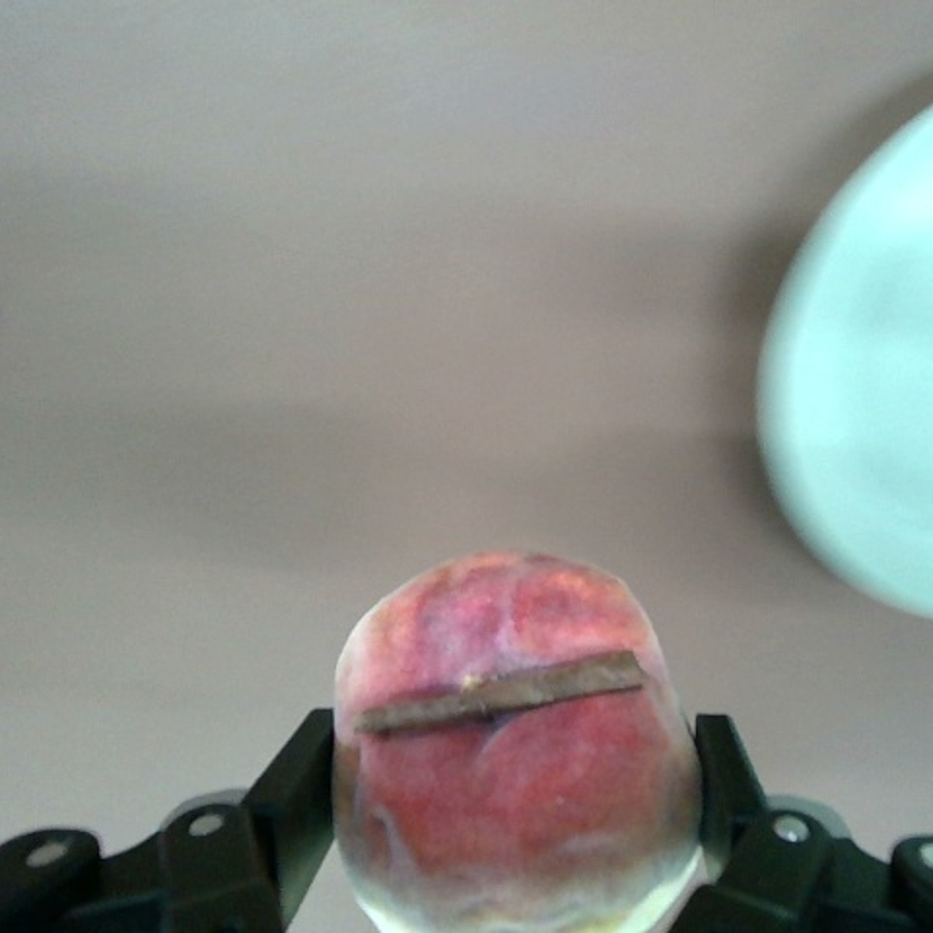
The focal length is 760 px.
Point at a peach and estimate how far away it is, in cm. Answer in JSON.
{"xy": [547, 817], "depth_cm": 11.8}
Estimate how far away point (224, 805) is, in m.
0.12
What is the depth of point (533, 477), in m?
0.33
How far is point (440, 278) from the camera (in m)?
0.29
